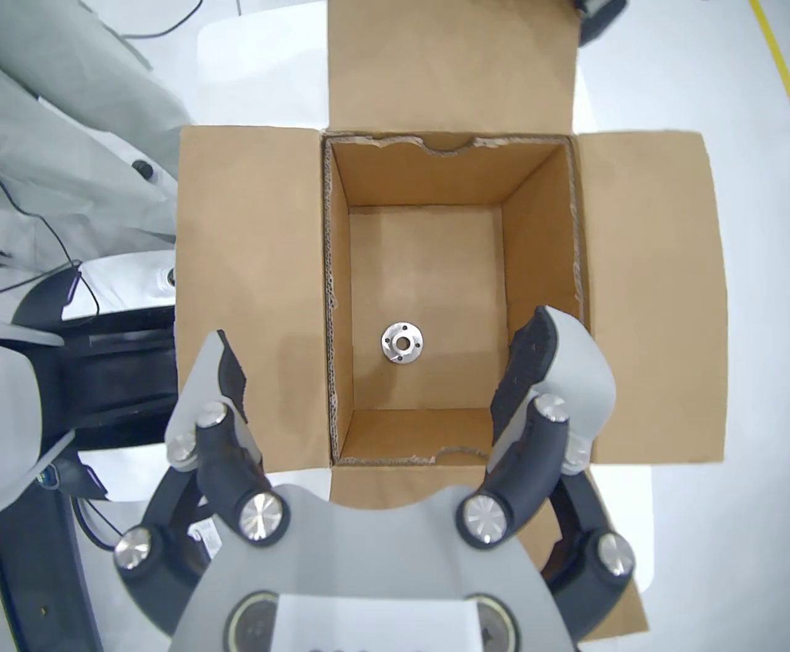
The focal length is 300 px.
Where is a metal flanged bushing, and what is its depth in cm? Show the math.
Location: (402, 340)
Opposite edges: (381, 343), (423, 343)
Size in the image = 423 - 381 = 42 px
Real size ≈ 5.7 cm
Depth = focal length · real size / size in the image = 300 · 5.7 / 42 = 40.7 cm
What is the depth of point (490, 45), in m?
0.246
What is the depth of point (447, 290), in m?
0.410
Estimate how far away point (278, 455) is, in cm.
24.7
